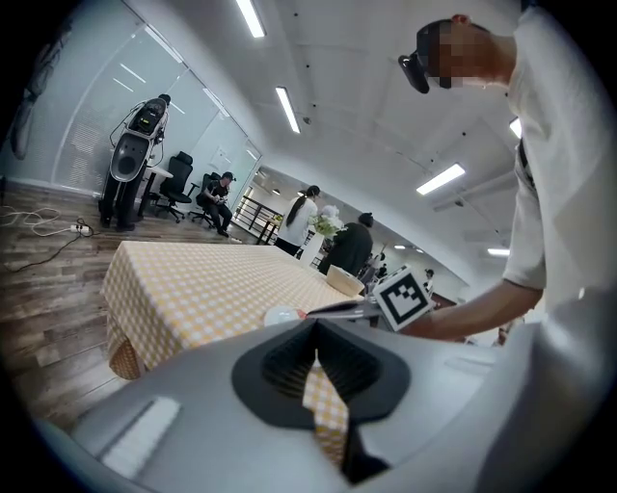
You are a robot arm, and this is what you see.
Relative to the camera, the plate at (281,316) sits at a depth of 0.270 m.
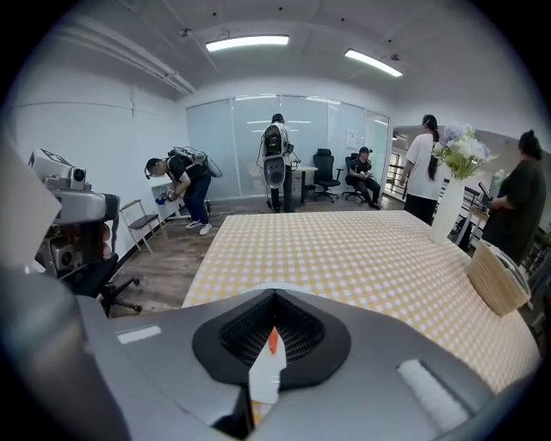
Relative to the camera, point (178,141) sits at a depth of 2.219 m.
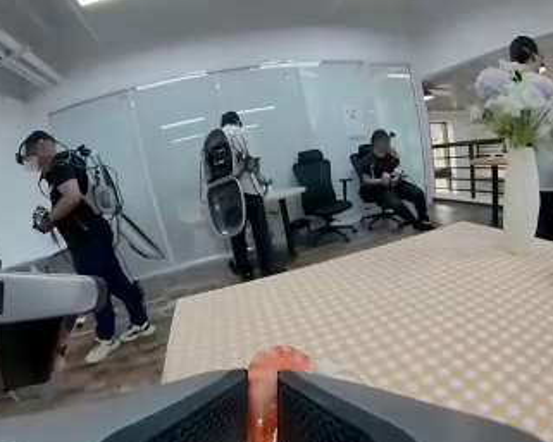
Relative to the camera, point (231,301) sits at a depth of 0.468 m.
